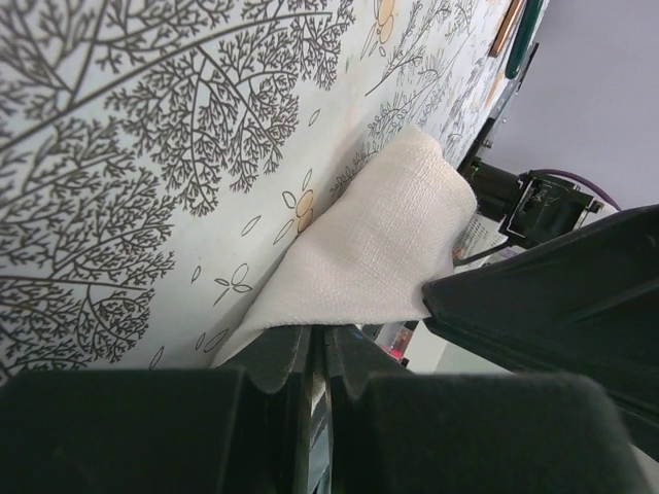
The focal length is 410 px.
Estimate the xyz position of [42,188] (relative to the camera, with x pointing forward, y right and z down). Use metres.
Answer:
(0.051, -0.036, -0.008)

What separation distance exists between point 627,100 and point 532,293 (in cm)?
67.1

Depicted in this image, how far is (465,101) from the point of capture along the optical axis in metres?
0.304

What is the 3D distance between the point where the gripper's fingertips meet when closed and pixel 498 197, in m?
0.403

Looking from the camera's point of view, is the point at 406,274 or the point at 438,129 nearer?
the point at 406,274

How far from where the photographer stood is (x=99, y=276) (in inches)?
2.59

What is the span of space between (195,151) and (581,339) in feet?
0.351

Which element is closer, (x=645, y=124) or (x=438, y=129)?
(x=438, y=129)

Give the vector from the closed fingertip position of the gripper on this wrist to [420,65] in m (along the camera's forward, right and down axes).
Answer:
(0.017, 0.042, -0.095)

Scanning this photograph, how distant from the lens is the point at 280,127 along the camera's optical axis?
0.308ft

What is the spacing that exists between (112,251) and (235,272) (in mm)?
42

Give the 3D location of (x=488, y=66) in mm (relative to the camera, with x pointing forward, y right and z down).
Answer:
(326, 136, -150)

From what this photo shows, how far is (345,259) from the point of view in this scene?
12.1 cm

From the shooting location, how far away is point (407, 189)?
0.123m

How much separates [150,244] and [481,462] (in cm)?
6.3

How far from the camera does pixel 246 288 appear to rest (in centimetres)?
11.6

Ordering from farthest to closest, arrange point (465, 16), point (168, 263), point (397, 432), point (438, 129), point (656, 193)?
point (656, 193)
point (438, 129)
point (465, 16)
point (168, 263)
point (397, 432)

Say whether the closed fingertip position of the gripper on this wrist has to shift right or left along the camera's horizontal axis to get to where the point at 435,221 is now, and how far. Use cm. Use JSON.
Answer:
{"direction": "right", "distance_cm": 3.7}

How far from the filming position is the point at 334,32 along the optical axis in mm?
96

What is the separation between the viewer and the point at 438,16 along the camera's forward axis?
6.22 inches

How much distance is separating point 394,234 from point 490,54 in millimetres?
253

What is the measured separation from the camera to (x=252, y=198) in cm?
9.7

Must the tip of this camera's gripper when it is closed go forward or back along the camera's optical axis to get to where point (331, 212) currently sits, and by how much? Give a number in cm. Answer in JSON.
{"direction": "back", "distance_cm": 1.8}

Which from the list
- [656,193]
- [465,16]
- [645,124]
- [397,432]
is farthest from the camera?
[656,193]

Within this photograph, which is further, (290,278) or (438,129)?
(438,129)

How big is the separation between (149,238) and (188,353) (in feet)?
0.139

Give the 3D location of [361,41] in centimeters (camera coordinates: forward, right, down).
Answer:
(11.1, 1.1, -5.8)
